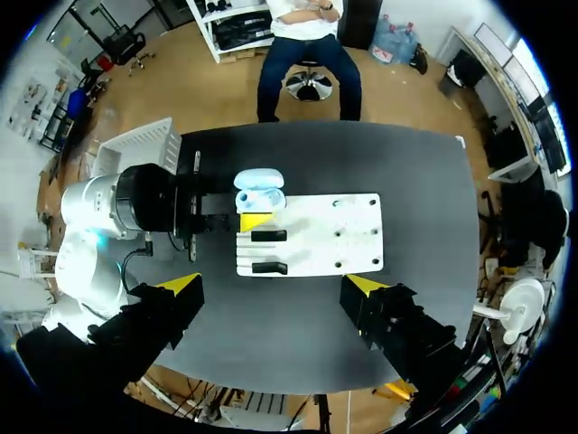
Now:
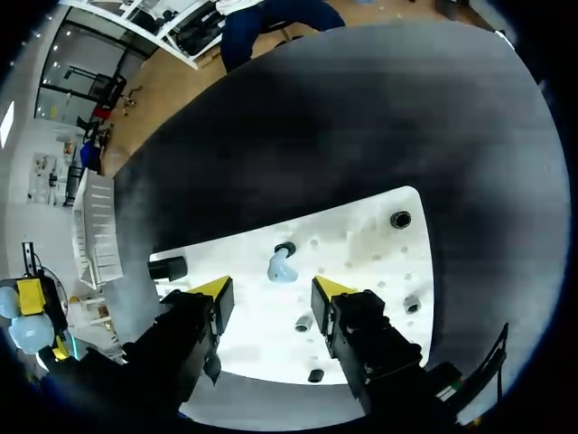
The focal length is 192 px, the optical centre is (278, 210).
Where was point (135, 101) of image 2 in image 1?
[143, 66]
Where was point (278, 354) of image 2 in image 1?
[318, 254]
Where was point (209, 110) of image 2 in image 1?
[299, 135]
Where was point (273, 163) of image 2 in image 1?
[330, 173]
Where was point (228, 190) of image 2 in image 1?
[308, 177]
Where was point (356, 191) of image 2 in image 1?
[356, 191]
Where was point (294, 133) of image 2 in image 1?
[340, 165]
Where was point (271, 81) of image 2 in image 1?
[333, 138]
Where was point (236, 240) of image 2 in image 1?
[310, 197]
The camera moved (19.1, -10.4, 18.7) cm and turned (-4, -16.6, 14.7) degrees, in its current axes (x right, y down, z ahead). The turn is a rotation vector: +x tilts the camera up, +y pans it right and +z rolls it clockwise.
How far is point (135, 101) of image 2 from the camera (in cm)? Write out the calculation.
Same point in image 1: (143, 66)
Lens distortion: too large to triangulate
Depth ~ 192.7 cm
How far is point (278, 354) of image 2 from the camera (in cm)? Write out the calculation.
Same point in image 1: (318, 254)
Lens distortion: too large to triangulate
Depth ~ 13.7 cm
